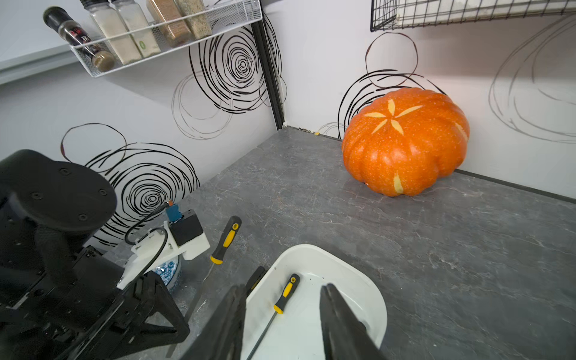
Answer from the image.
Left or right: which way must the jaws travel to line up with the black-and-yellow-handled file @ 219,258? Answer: Left.
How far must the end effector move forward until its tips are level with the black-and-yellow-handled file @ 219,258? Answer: 13.3 cm.
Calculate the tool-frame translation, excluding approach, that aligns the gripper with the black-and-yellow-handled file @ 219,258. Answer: Left 8.6 cm / down 12.0 cm.
